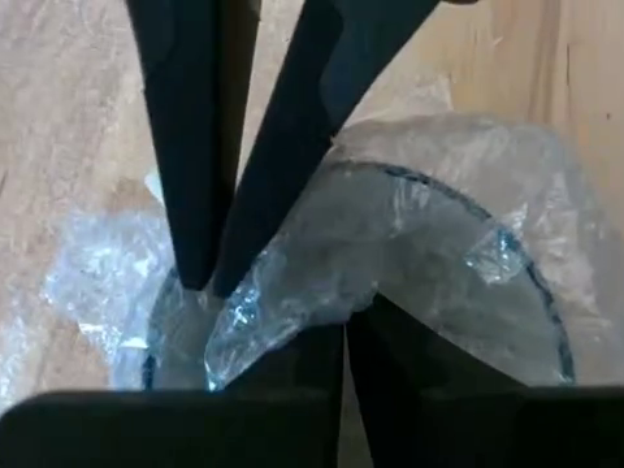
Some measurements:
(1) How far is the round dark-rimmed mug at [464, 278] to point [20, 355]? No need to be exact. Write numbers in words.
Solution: eighteen centimetres
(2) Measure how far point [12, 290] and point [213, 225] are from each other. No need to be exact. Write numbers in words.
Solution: sixteen centimetres
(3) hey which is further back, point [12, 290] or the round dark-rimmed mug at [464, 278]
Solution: point [12, 290]
